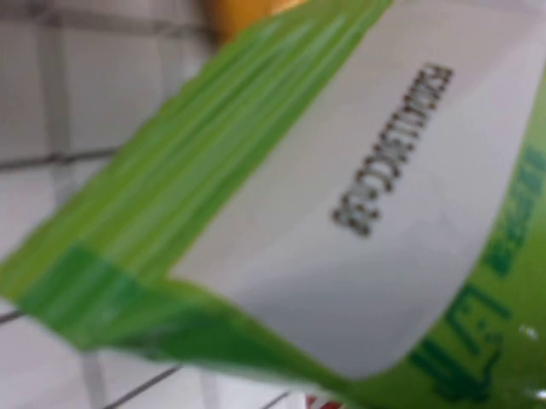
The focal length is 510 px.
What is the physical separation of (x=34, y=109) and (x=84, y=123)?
0.017 m

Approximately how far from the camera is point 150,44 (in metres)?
0.199

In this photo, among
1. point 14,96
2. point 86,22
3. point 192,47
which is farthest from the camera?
point 192,47

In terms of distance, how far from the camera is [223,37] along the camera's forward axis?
23.2 cm

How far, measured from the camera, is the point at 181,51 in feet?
0.697

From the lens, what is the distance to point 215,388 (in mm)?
224

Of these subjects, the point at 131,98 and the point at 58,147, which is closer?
the point at 58,147

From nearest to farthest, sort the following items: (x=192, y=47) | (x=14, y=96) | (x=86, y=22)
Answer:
(x=14, y=96)
(x=86, y=22)
(x=192, y=47)

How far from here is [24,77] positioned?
0.516ft

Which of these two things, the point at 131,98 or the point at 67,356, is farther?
the point at 131,98

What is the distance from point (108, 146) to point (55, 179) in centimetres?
2.4

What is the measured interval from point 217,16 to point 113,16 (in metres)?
0.057

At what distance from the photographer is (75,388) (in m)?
0.171

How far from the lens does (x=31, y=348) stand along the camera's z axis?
0.159 meters

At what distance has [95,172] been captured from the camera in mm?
177

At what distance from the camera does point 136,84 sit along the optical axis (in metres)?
0.193

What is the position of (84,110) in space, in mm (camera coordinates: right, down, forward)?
(-63, -34, 175)

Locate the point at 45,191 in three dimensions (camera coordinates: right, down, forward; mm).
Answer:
(-71, -7, 163)

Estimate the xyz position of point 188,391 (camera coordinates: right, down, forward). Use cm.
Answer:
(-3.3, 7.3, 21.1)

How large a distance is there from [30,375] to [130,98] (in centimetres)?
10.0

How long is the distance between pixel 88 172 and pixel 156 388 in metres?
0.086

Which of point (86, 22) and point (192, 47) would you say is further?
point (192, 47)

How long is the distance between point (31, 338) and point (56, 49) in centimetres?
9.1
